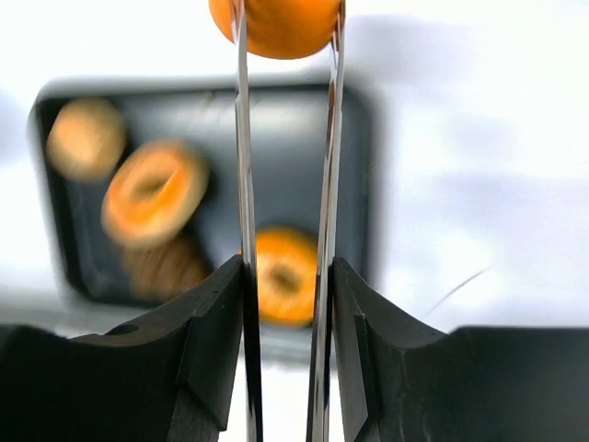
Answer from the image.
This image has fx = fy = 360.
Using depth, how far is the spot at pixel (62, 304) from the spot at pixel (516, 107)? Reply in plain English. The distance from the spot at pixel (62, 304) to the spot at pixel (516, 107) is 53.1 cm.
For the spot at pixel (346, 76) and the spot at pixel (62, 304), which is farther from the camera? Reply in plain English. Between the spot at pixel (346, 76) and the spot at pixel (62, 304), the greater distance from the camera belongs to the spot at pixel (62, 304).
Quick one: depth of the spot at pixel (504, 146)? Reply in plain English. From the viewpoint of this photo, the spot at pixel (504, 146) is 30.4 cm away.
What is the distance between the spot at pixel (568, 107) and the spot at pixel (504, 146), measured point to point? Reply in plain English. The actual distance between the spot at pixel (568, 107) and the spot at pixel (504, 146) is close to 5.4 cm.
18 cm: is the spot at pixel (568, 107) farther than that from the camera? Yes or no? Yes.
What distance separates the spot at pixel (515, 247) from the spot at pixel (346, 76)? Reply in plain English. The spot at pixel (515, 247) and the spot at pixel (346, 76) sit about 21.5 cm from each other.
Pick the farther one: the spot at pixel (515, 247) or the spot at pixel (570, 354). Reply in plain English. Comparing the spot at pixel (515, 247) with the spot at pixel (570, 354), the object at greater depth is the spot at pixel (515, 247).
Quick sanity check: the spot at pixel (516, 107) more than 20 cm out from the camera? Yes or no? Yes.
